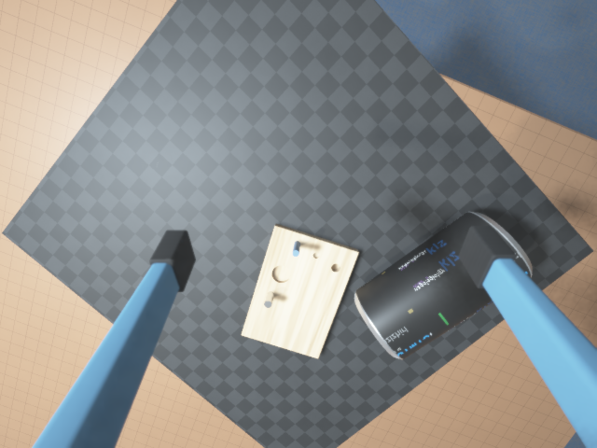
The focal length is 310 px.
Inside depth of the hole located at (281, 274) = 5 mm
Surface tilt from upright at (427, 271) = 39 degrees
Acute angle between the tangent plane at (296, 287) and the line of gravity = 90 degrees
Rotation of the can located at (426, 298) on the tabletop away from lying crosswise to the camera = 39 degrees
